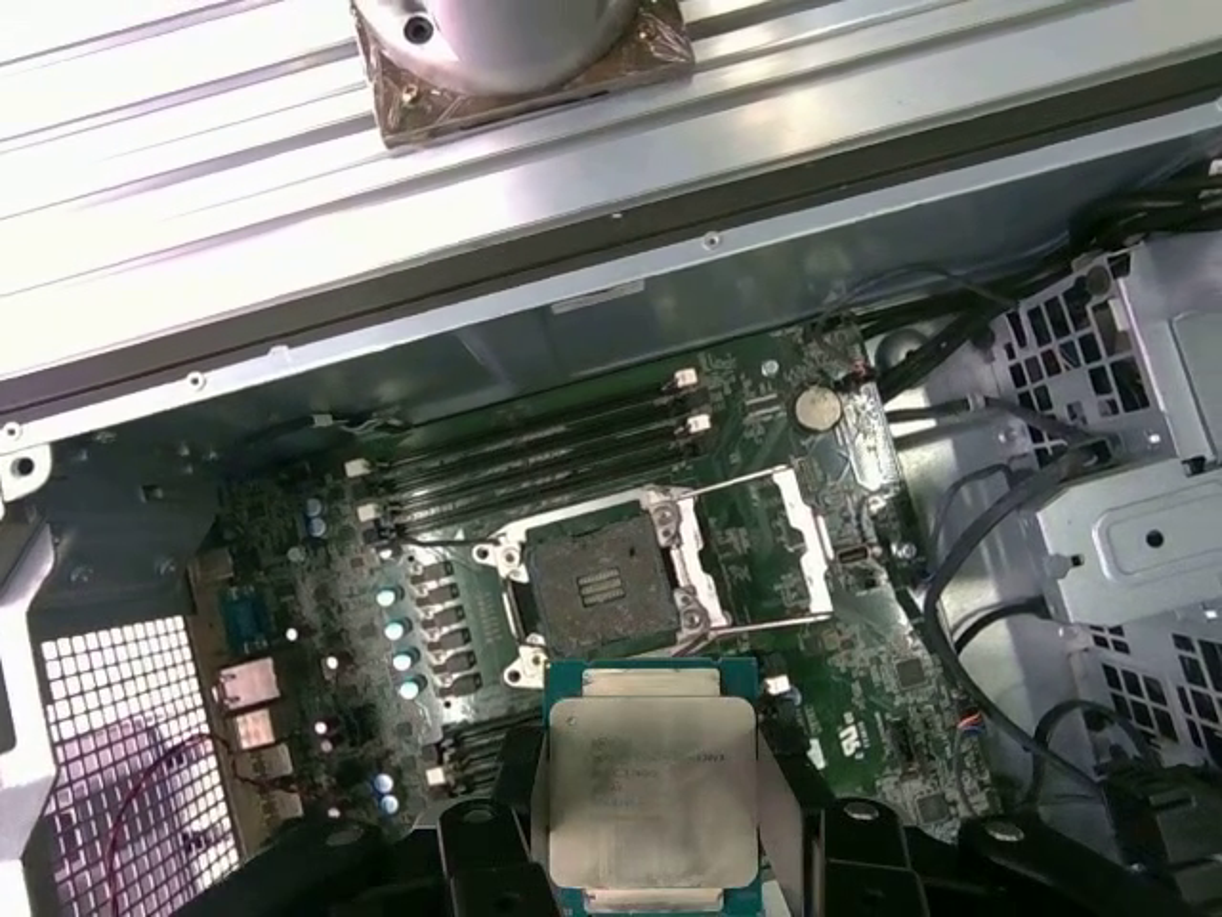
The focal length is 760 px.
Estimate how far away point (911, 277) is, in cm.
32.5
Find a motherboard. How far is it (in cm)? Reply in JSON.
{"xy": [707, 501], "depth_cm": 33.7}
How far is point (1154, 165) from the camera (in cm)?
25.2
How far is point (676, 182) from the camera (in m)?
0.373
